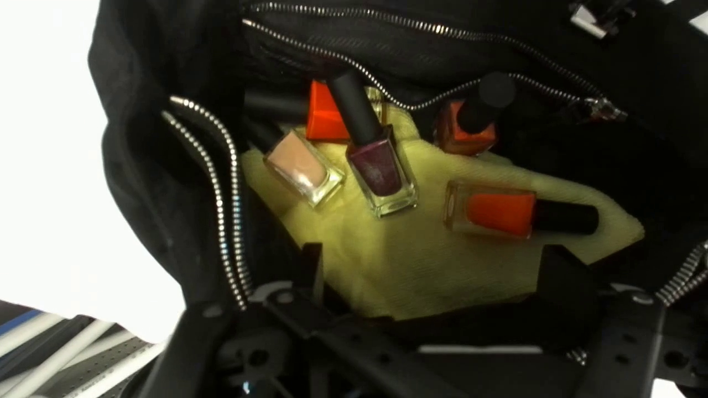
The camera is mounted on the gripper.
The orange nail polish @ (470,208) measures 27 millimeters across.
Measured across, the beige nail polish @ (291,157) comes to 26 millimeters.
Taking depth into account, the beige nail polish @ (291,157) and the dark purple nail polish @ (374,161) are 53 millimeters apart.
